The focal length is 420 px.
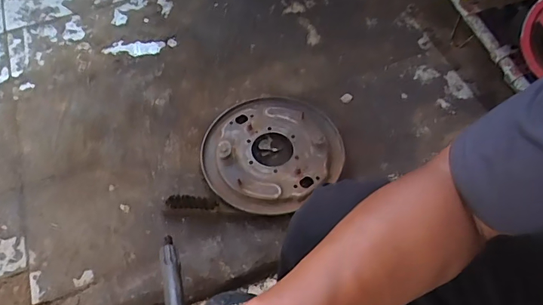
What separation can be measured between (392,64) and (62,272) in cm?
85.7

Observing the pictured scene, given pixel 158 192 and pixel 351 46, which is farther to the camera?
pixel 351 46

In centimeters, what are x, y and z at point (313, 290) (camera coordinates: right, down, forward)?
(2.9, 9.6, 29.4)

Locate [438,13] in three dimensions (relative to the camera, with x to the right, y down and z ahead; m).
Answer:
(0.431, -0.357, 1.088)

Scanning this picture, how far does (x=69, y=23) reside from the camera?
1150 millimetres

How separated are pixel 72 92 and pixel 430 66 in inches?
34.28

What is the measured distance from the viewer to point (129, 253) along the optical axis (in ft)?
2.691

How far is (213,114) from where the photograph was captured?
3.220ft

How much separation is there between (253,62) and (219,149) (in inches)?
11.09

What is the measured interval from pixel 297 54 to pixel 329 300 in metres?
0.851

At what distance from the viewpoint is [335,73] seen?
1.025 meters

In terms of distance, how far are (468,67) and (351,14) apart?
32.4cm

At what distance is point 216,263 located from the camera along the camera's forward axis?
0.804m

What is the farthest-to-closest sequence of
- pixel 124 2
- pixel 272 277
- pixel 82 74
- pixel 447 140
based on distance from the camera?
pixel 124 2 > pixel 82 74 > pixel 447 140 > pixel 272 277

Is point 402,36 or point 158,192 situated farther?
point 402,36

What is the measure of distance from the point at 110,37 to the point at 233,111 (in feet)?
1.415

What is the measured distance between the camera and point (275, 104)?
98.1cm

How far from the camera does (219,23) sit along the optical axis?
44.06 inches

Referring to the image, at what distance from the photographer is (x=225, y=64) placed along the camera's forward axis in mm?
1055

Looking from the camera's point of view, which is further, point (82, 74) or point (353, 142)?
point (82, 74)

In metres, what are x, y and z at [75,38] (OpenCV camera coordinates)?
(-0.520, -0.300, 1.117)

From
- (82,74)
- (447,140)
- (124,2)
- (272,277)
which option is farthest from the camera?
(124,2)

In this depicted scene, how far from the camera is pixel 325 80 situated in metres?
1.020
